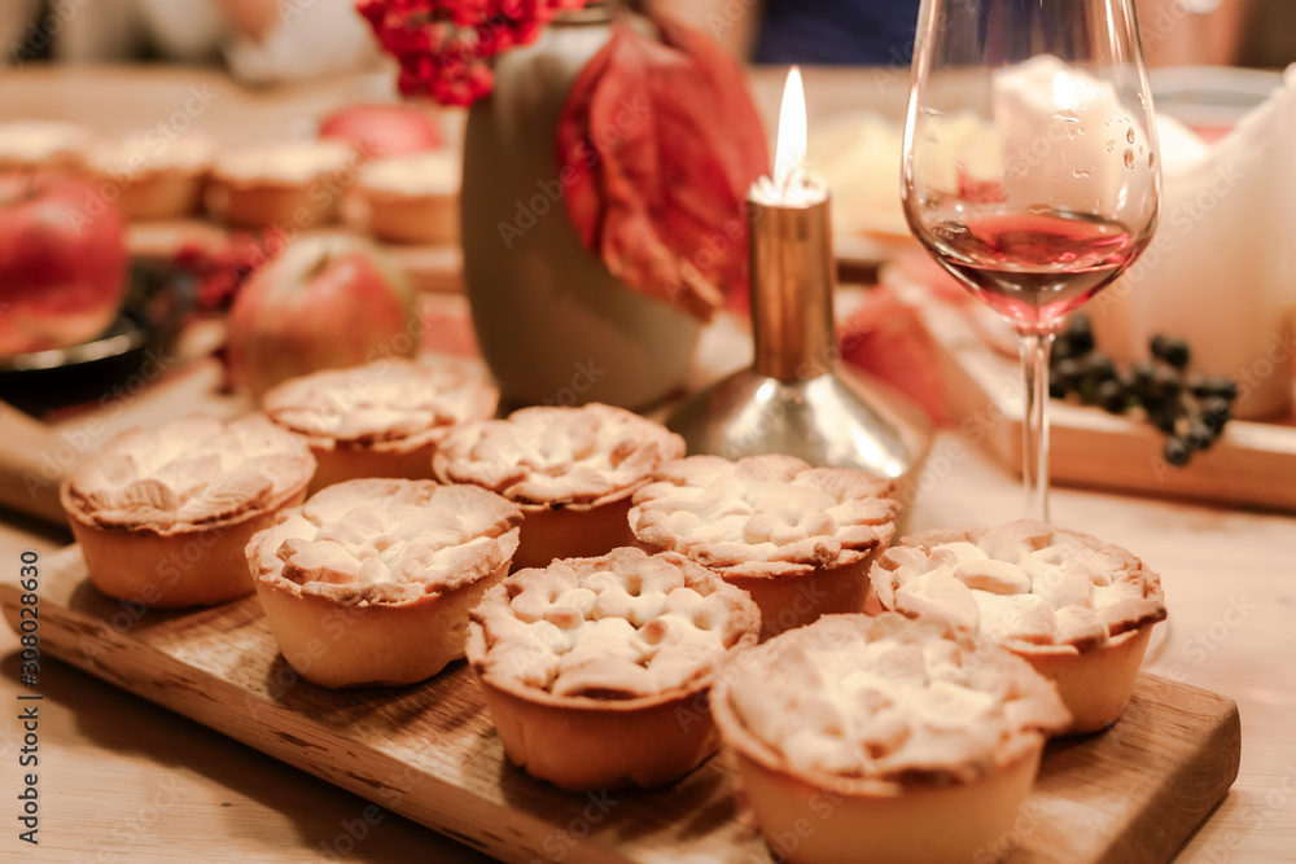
- Determine whether the red apple at (319, 312) or the brass candlestick holder at (801, 362) is closer to the camera. Tell me briefly.
- Closer: the brass candlestick holder
- Work out how long the golden pastry tart at (1037, 602) is. Tell me briefly.
- around 0.074 m
- nearer the camera? the red dried leaf at (664, 165) or the golden pastry tart at (1037, 602)
Tell me briefly.
- The golden pastry tart, by the look of it.
- The red apple at (319, 312) — how long is it? Answer in a sentence.
- My estimate is 0.073 m.
- How wide is the red dried leaf at (664, 165), so I know how far to open the claw? Tell me briefly.
- 0.072 m or so.
